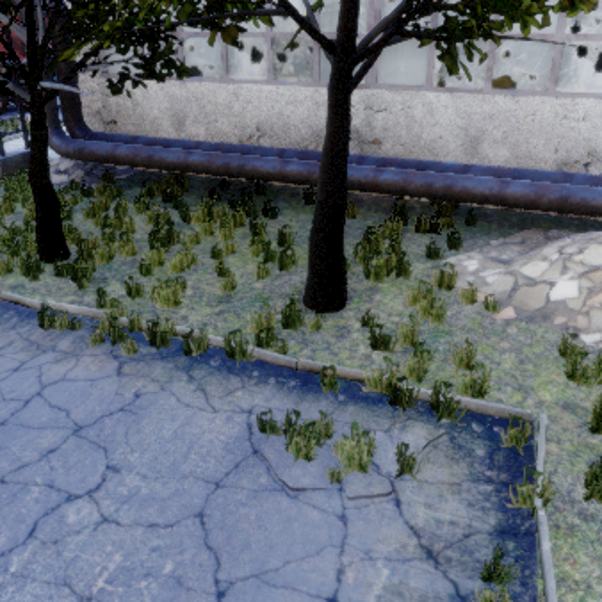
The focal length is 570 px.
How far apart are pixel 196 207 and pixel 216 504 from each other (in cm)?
913

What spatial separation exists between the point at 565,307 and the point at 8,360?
8.45 metres

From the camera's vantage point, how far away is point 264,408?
734 cm

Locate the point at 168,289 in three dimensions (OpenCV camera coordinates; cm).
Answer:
(-221, -23, 935)

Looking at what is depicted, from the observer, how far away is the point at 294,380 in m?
7.86

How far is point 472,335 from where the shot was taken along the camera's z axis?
8.90 m

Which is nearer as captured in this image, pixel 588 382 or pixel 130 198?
pixel 588 382

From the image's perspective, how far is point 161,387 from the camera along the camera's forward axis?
25.1 feet

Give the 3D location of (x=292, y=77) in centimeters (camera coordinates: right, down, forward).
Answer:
(-50, -1340, 3256)

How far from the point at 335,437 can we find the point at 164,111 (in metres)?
12.0

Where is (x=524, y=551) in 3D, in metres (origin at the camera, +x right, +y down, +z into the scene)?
(2.03, 2.25, 5.70)

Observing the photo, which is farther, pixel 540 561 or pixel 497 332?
pixel 497 332

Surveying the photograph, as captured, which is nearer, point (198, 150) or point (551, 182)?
point (551, 182)

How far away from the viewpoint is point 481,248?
11787 millimetres

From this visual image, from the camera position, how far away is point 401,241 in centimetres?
1155

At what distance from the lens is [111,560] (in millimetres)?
5470

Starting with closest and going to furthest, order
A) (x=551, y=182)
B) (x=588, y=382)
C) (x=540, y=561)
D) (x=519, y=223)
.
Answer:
1. (x=540, y=561)
2. (x=588, y=382)
3. (x=551, y=182)
4. (x=519, y=223)

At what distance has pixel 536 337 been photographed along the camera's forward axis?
888 cm

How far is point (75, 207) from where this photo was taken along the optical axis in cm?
1382

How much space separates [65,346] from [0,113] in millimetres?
21096

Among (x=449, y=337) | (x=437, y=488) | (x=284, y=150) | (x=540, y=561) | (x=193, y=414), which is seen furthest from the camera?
(x=284, y=150)

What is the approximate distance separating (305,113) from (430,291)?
7.29 m

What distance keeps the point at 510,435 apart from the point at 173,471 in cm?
377
